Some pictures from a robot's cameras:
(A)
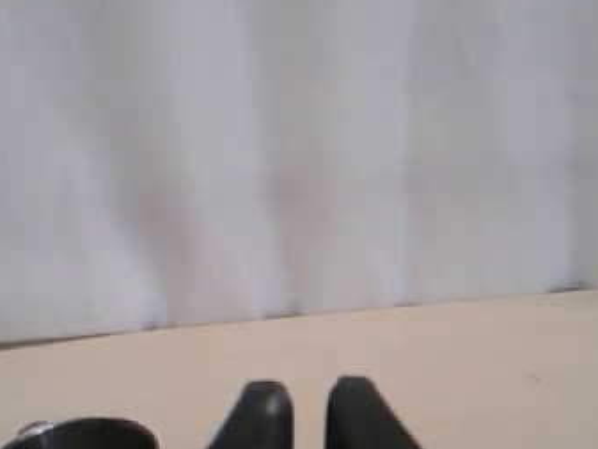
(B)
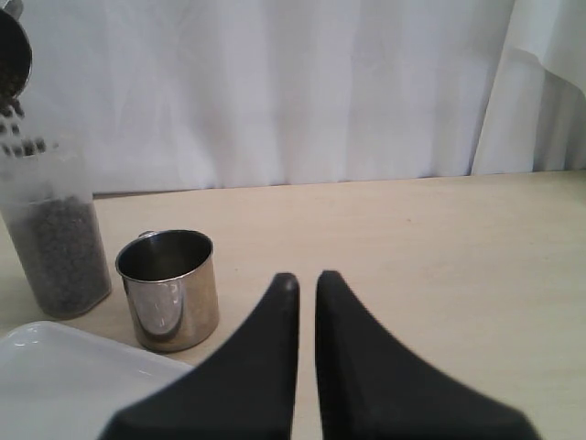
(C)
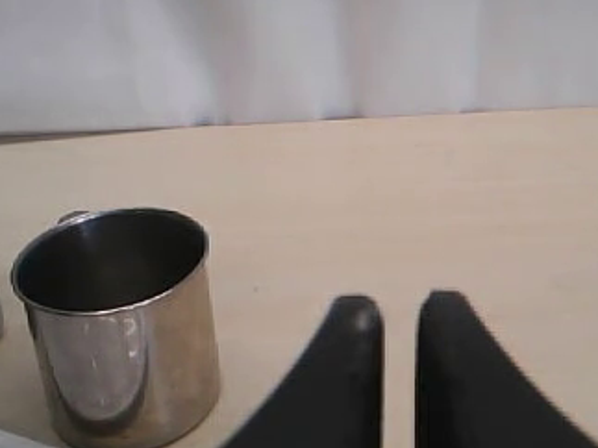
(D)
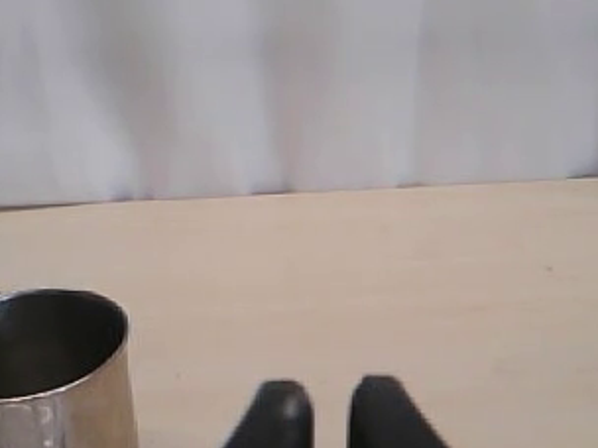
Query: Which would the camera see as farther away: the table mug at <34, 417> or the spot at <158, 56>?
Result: the spot at <158, 56>
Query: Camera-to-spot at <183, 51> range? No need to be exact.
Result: 675 mm
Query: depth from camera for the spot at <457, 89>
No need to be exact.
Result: 702 mm
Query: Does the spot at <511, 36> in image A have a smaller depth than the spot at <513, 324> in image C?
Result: no
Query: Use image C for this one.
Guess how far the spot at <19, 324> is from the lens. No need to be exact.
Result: 512 mm
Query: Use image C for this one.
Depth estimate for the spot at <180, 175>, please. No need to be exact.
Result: 656 mm
